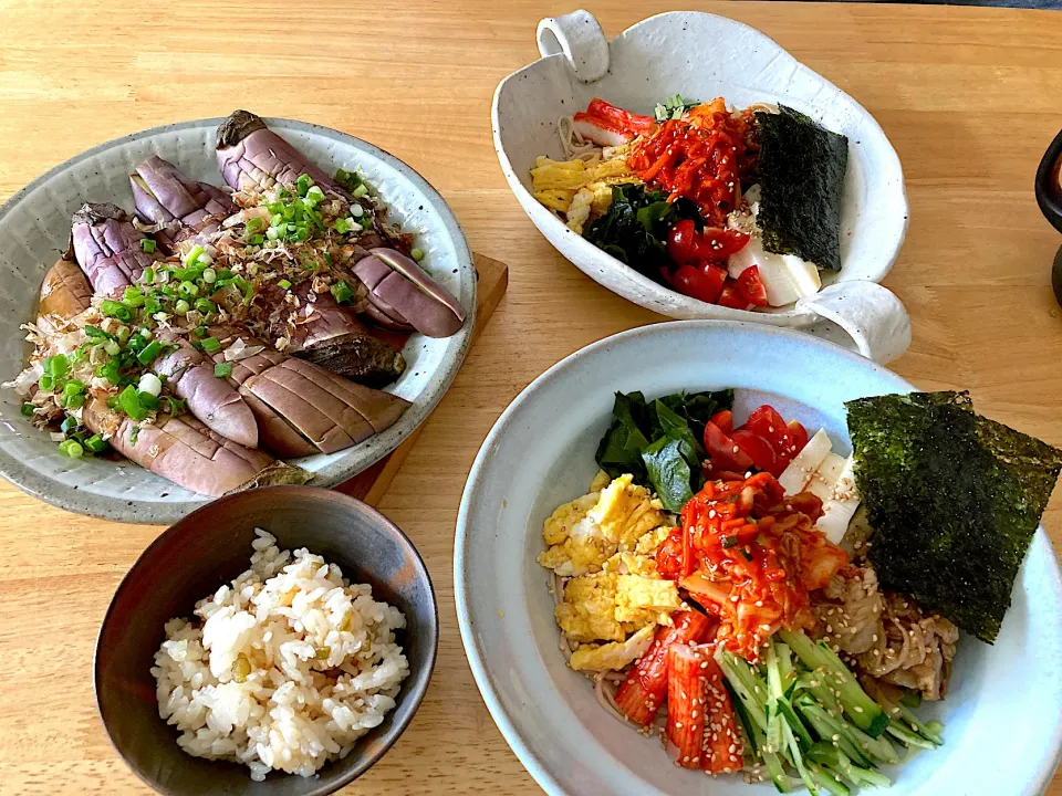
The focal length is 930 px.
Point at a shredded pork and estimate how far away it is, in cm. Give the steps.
Location: (886, 634)
Edge pixels: (822, 592), (949, 674)
Apparent size = √((949 - 822)² + (674 - 592)²) = 151 px
Actual size ≈ 5.1 cm
Depth = focal length · actual size / apparent size = 930 · 5.1 / 151 = 31.4 cm
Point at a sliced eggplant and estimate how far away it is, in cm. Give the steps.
Location: (408, 294)
Edge pixels: (360, 260), (458, 330)
Apparent size = √((458 - 360)² + (330 - 260)²) = 120 px
Actual size ≈ 5.1 cm
Depth = focal length · actual size / apparent size = 930 · 5.1 / 120 = 39.5 cm
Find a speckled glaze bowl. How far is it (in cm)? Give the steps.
Location: (707, 77)
Edge pixels: (541, 58), (909, 320)
Apparent size = √((909 - 541)² + (320 - 58)²) = 452 px
Actual size ≈ 22.6 cm
Depth = focal length · actual size / apparent size = 930 · 22.6 / 452 = 46.5 cm
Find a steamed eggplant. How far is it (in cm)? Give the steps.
Location: (228, 317)
Edge pixels: (9, 384), (414, 261)
Apparent size = √((414 - 9)² + (384 - 261)²) = 423 px
Actual size ≈ 17.7 cm
Depth = focal length · actual size / apparent size = 930 · 17.7 / 423 = 38.9 cm
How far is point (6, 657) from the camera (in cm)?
32.6
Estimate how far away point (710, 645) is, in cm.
31.1
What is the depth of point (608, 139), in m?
0.478
